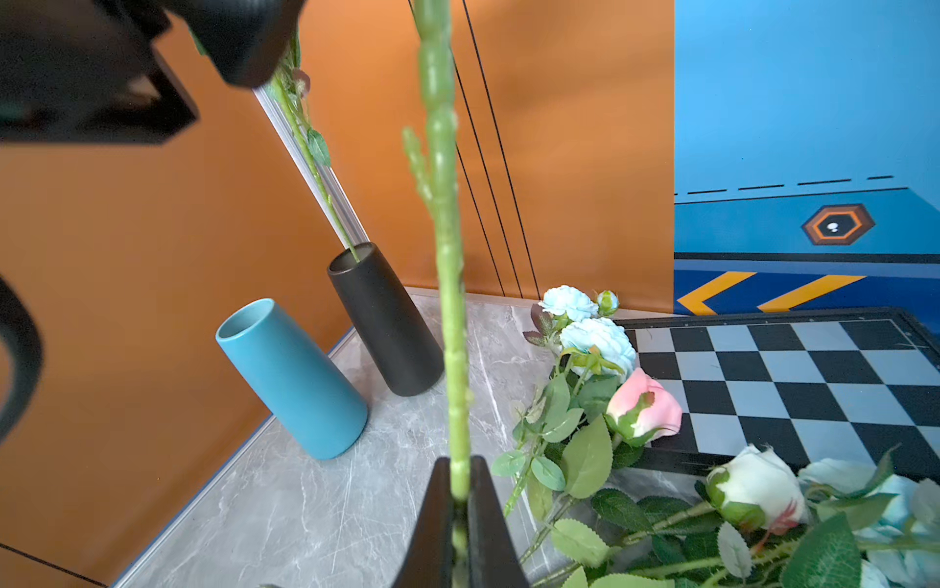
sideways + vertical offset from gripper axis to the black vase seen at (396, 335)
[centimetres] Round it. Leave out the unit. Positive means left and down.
(9, 16)

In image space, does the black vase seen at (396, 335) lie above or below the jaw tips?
Above.

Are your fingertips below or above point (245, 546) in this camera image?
Above.

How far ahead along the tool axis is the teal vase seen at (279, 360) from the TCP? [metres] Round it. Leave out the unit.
0.24

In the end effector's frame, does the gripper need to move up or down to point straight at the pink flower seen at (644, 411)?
down

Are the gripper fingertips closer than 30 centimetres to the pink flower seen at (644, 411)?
Yes.

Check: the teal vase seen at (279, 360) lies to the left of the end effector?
Yes.

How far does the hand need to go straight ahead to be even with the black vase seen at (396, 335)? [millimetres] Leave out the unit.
302

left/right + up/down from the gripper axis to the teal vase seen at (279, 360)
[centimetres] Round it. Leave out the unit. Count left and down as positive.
(21, 15)

